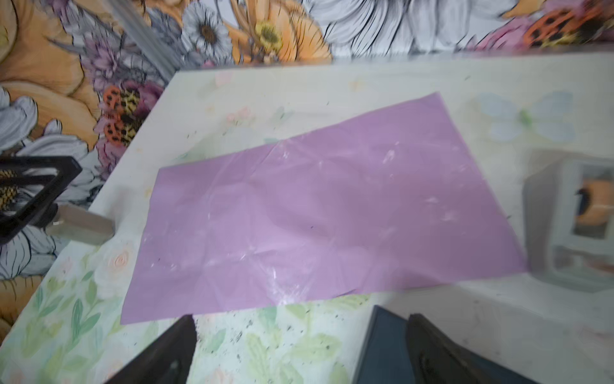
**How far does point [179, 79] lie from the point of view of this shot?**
59.3 centimetres

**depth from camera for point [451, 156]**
30.1 centimetres

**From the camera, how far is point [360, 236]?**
29.4 centimetres

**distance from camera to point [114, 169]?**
51.3 centimetres

